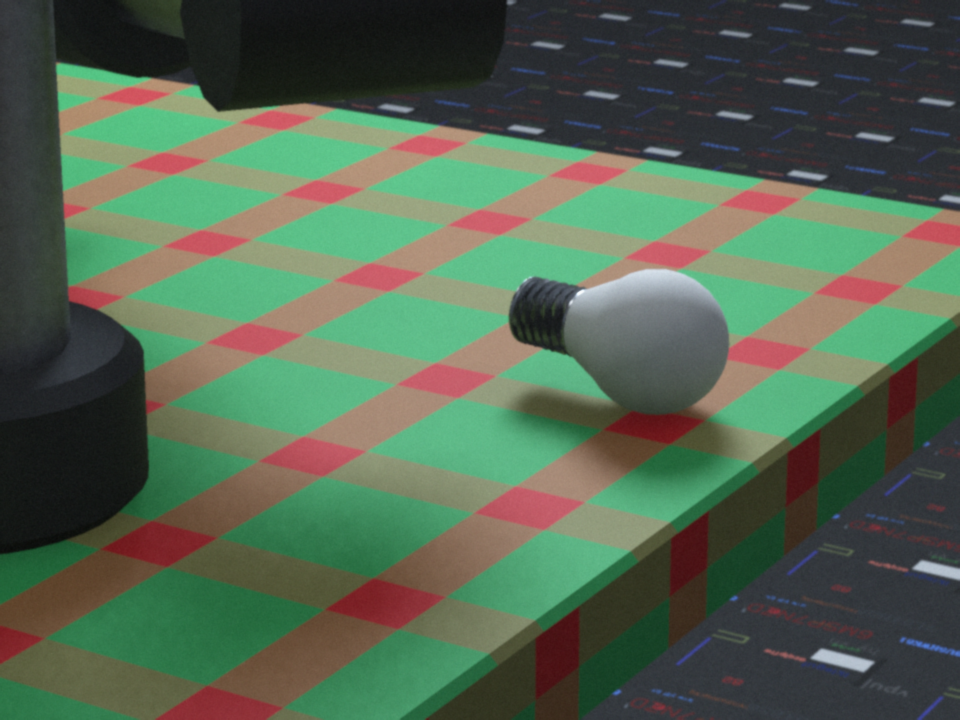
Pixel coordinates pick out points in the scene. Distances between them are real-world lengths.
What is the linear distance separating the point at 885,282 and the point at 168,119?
0.262 m

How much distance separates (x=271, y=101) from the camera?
653 mm

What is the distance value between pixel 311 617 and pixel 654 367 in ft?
0.400

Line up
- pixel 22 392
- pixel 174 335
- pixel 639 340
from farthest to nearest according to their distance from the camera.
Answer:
pixel 174 335 → pixel 639 340 → pixel 22 392

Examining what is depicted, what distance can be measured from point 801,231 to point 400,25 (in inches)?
7.88

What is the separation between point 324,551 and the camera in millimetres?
602

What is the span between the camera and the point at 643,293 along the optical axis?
660 millimetres

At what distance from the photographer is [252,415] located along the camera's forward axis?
67.5 centimetres

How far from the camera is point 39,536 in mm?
599

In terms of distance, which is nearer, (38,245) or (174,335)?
(38,245)

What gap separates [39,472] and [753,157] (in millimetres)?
2997

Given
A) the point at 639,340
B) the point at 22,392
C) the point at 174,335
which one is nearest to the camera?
the point at 22,392

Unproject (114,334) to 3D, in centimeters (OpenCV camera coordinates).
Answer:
(-7.9, -0.6, 62.4)

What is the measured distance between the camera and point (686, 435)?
2.175ft

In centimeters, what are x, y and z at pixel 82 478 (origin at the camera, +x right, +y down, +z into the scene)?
(-8.3, 2.5, 60.2)

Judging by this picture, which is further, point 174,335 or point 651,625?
point 174,335

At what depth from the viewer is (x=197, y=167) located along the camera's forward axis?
2.844ft

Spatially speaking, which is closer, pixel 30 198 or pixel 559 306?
pixel 30 198

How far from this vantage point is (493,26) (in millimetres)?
651

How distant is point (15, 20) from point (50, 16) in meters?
0.015

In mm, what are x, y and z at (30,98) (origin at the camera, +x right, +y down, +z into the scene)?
(-92, -53, 588)

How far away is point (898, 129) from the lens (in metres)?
3.665
